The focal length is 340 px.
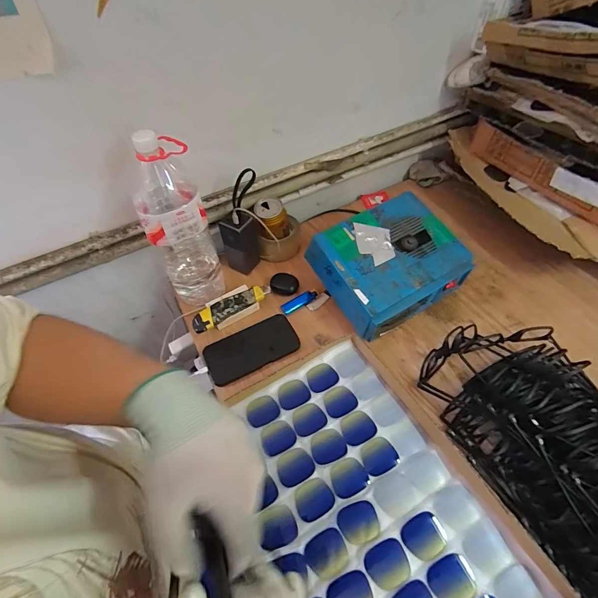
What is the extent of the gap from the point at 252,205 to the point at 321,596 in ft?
2.020

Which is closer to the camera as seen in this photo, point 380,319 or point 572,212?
point 380,319

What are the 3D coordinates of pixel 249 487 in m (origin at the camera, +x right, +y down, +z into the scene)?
(-0.036, 0.135, 0.252)

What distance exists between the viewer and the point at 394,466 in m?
0.492

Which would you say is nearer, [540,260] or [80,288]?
[80,288]

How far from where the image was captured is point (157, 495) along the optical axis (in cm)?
24.2

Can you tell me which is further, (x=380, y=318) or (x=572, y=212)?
(x=572, y=212)

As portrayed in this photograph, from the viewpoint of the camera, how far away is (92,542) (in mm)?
269

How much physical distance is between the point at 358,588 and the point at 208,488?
29.3 cm

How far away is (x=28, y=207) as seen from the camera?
0.500 meters

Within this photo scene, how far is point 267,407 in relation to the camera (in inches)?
21.12

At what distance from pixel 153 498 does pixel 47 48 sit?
1.683 ft

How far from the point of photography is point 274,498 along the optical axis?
0.468m

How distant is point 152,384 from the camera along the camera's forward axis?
0.925 ft

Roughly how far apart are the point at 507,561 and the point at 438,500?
0.288 ft

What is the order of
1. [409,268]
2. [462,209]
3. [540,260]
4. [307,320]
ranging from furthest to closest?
1. [462,209]
2. [540,260]
3. [307,320]
4. [409,268]

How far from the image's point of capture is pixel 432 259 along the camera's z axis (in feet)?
1.986

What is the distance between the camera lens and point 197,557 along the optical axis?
244 millimetres

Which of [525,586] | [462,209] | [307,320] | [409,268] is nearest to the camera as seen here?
[525,586]

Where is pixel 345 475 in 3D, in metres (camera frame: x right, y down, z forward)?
(0.062, 0.239, 0.483)

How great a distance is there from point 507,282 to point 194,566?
0.714 metres

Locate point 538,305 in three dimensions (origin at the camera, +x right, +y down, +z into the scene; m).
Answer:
(0.446, 0.010, 0.664)

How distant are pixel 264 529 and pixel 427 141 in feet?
2.881
